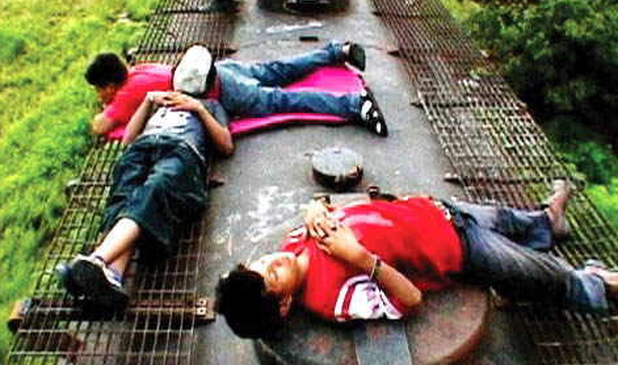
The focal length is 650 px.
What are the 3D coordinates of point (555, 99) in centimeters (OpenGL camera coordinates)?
(225, 76, -584)

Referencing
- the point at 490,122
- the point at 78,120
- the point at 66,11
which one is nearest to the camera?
the point at 490,122

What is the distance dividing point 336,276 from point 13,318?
1569 millimetres

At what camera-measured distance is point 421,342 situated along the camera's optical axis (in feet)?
8.97

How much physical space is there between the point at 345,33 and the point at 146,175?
113 inches

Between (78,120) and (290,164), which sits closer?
(290,164)

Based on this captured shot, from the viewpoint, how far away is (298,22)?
6.00 meters

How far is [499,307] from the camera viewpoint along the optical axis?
313 centimetres

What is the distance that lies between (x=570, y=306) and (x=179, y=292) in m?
1.86

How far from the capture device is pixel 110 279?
301cm

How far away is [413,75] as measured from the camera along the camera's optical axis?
16.9ft

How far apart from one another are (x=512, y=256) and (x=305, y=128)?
189 centimetres

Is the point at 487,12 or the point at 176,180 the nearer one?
the point at 176,180

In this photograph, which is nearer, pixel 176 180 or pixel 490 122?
pixel 176 180

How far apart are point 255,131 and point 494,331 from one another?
2108 millimetres

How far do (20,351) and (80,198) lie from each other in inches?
45.5

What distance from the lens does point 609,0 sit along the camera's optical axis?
5.71m

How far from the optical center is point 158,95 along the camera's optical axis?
13.0ft

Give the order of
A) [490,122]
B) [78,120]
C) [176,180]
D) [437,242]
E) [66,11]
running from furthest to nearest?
[66,11]
[78,120]
[490,122]
[176,180]
[437,242]

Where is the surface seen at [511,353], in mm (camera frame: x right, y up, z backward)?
(923, -782, -2942)

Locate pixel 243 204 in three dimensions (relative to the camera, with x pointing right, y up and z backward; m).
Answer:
(-0.38, -0.13, -3.80)

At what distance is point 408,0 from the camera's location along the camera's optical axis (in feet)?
22.0

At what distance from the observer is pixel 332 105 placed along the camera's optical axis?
449 cm
